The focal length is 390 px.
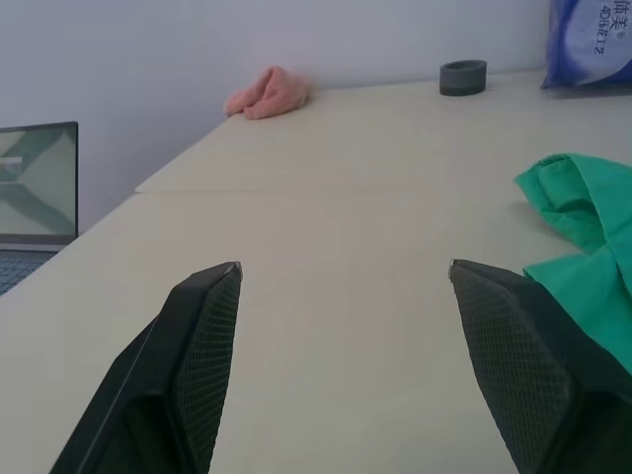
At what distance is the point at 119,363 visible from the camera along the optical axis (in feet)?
0.209

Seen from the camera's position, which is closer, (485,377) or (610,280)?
(485,377)

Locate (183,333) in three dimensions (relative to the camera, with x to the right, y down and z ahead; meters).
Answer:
(-0.022, 0.016, 0.066)

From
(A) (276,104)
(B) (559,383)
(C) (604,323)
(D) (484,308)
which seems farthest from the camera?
(A) (276,104)

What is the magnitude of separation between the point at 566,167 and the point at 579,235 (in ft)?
0.155

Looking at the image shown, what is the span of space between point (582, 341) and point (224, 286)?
0.225 ft

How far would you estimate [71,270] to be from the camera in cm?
31.3

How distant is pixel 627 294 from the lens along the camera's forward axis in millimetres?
184

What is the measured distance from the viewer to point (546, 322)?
0.065m

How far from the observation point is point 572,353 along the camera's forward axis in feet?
0.198

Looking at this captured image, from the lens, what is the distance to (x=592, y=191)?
0.722ft

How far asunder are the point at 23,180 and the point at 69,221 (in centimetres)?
13.8

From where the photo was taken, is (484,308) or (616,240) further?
(616,240)

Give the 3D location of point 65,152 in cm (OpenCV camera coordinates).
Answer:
(-45.1, -15.9, 69.9)

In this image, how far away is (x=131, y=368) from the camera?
0.062 meters

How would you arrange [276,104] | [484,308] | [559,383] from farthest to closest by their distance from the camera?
[276,104] → [484,308] → [559,383]

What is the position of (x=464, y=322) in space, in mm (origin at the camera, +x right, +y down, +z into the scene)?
(38, 21, 98)

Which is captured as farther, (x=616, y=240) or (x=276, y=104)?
(x=276, y=104)

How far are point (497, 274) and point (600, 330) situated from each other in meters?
0.134

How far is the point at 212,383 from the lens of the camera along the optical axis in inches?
2.96

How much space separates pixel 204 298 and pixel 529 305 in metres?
0.060

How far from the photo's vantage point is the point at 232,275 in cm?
9.5

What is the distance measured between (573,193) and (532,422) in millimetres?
220
